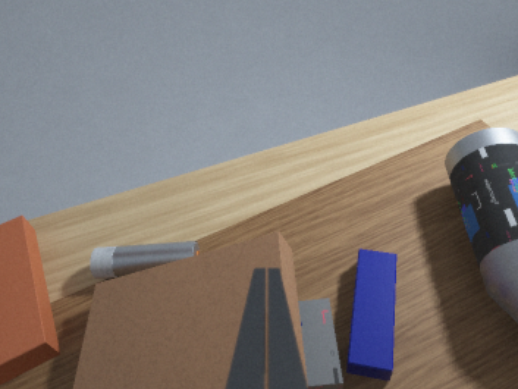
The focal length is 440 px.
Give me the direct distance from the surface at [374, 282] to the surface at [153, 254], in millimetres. 144
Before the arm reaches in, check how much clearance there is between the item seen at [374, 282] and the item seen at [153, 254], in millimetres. 104
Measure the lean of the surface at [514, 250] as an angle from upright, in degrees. 51
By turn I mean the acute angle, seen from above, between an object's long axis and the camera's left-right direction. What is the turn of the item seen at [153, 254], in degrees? 1
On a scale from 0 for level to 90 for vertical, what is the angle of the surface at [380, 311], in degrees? 0
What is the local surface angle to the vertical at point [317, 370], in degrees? 90
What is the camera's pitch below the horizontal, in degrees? 51
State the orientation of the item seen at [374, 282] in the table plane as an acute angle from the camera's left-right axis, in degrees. 77
